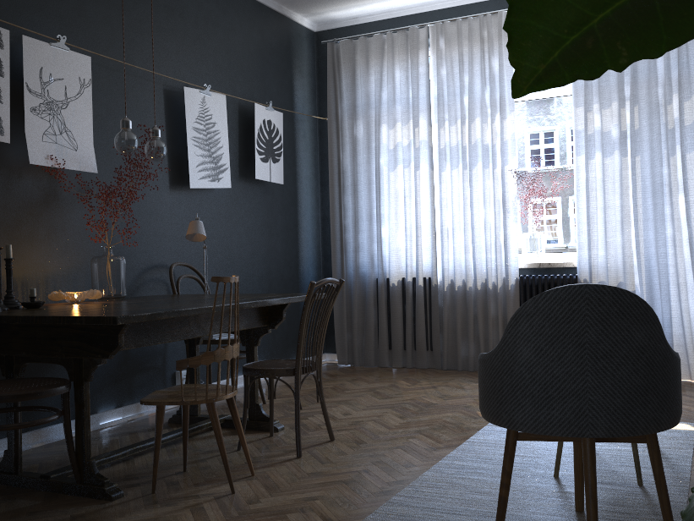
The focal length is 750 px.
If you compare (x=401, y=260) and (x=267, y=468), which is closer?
(x=267, y=468)

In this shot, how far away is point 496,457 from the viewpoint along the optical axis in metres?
3.34

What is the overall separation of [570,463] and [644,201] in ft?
8.92

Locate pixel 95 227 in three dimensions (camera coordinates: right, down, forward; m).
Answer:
(-1.43, -0.19, 4.25)

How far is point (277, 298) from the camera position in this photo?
12.0 feet

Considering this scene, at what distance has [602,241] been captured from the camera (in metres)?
5.46

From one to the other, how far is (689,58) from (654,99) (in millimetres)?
349

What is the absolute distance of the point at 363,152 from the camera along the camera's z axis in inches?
248

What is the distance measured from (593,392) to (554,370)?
126 mm

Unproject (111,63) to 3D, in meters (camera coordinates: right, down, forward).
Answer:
(-1.39, -1.16, 4.40)

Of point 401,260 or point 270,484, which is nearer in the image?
point 270,484

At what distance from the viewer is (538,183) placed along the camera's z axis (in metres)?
6.05

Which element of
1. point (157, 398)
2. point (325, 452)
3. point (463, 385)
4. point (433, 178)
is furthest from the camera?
point (433, 178)

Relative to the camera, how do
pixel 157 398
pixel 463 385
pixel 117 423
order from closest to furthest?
pixel 157 398 < pixel 117 423 < pixel 463 385

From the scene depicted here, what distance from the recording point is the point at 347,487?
297 cm

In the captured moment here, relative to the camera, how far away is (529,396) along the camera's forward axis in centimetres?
228

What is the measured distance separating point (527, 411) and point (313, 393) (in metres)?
2.95

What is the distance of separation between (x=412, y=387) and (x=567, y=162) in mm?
2225

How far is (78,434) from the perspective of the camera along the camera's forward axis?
117 inches

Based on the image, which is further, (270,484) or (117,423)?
(117,423)

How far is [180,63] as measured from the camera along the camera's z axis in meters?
4.98

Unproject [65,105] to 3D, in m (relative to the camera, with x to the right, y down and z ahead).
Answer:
(-1.49, -0.82, 3.96)

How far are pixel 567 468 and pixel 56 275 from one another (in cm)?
273
